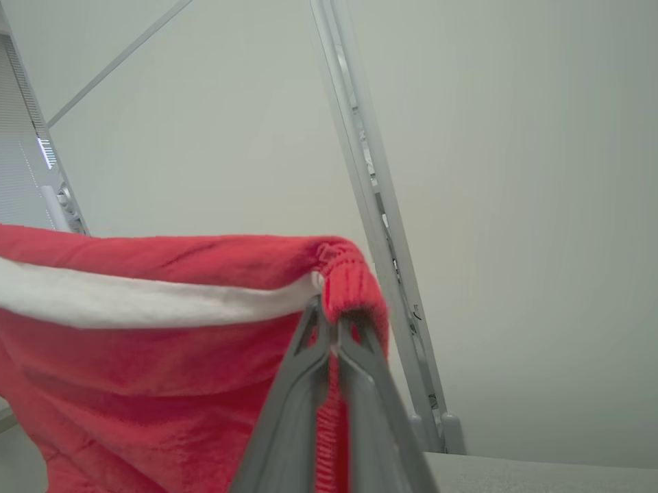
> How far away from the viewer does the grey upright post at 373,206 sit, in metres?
0.69
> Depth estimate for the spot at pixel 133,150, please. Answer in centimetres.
96
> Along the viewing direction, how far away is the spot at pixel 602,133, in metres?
0.49
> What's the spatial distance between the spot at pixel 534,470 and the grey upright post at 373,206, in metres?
0.50
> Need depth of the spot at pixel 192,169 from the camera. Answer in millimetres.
871
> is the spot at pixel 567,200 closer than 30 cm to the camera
no
